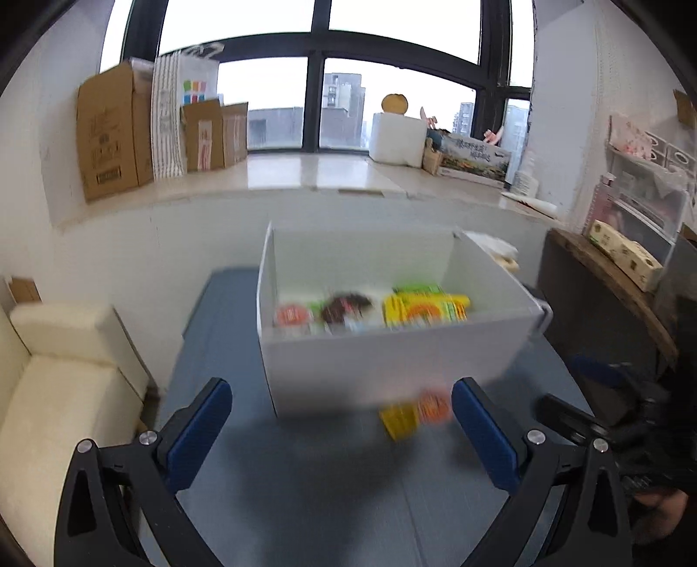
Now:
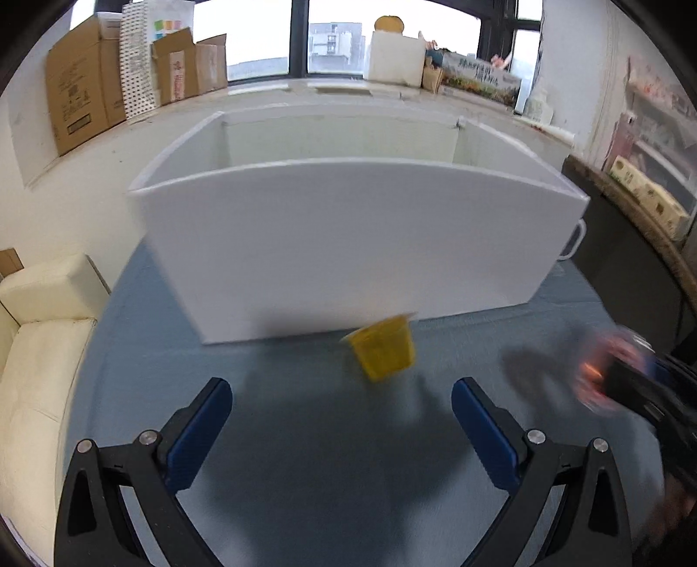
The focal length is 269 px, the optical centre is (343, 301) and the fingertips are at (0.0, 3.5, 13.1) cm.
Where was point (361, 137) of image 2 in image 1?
[377, 250]
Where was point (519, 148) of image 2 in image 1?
[501, 258]
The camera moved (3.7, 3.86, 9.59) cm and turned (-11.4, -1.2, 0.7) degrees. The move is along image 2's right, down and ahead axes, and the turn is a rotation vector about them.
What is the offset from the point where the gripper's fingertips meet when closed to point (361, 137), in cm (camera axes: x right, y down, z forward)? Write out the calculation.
Match in image 1: (377, 250)
Lens distortion: too large to triangulate
Estimated depth ~ 26.3 cm
Right of the camera ~ 2.0 cm
Down from the camera ~ -18.6 cm
Offset = (right, down, depth) - fingertips = (2.0, -18.6, 26.3) - (0.0, 3.5, 13.1) = (2.0, -22.1, 13.2) cm
Between the fingers? no
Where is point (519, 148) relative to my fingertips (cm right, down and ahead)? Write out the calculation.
Match in image 1: (501, 258)
Lens distortion: too large to triangulate
Estimated depth ~ 18.2 cm
Right of the camera ~ 16.7 cm
Down from the camera ~ -14.5 cm
Offset = (right, down, depth) - fingertips = (16.7, -14.5, 18.2) - (0.0, 3.5, 13.1) = (16.7, -18.0, 5.1) cm
Between the fingers? no
